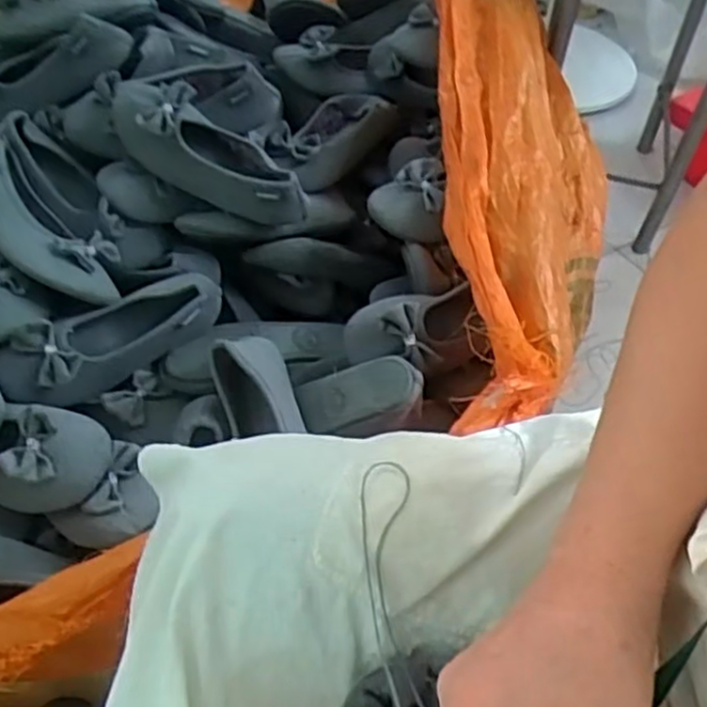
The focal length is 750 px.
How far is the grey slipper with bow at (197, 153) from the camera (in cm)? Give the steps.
Edge pixels: (120, 82), (287, 223)
Real size ≈ 25.2 cm
Apparent size = √((287 - 120)² + (223 - 82)²) = 219 px
Distance = focal length × real size / apparent size = 750 × 25.2 / 219 = 86.3 cm
